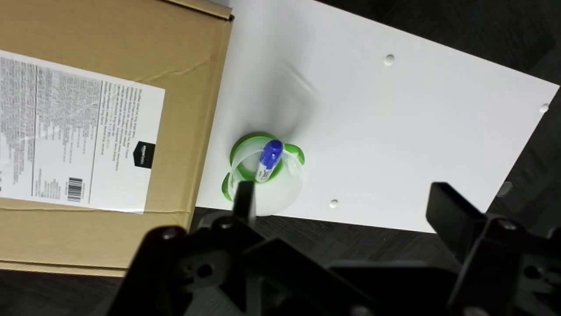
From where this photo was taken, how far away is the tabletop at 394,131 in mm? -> 473
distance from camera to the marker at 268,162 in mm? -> 344
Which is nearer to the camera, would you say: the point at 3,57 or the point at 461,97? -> point at 3,57
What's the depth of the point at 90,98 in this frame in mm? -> 286
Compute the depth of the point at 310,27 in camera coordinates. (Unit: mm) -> 385
